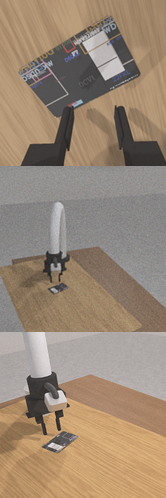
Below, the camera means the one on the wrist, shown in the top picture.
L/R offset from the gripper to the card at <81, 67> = 0.4 inches left.
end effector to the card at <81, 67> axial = 0.8 inches.
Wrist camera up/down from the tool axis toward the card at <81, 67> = Up.
